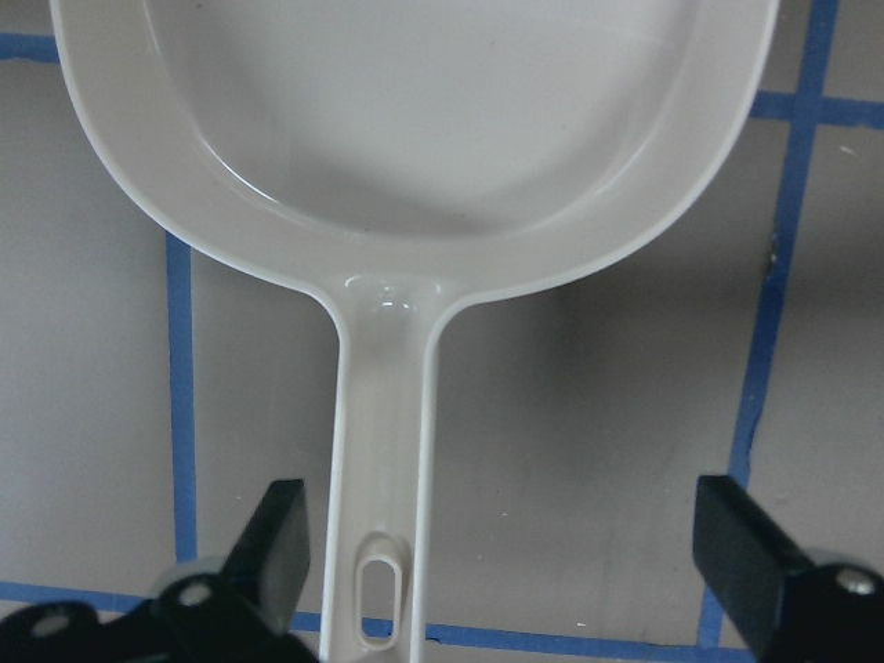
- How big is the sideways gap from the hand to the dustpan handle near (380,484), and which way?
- 3.5 centimeters to the left
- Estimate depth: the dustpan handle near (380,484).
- 19.8 centimeters
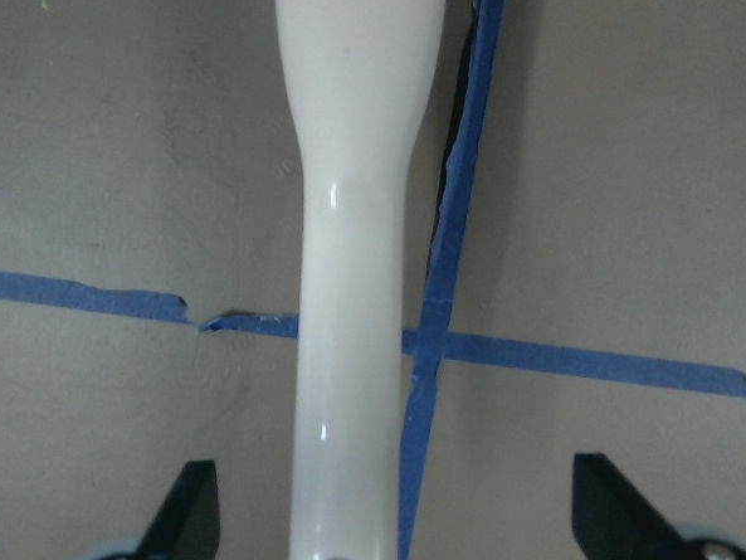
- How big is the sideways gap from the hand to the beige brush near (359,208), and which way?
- 0.9 centimeters to the left
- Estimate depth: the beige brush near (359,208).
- 12.3 centimeters
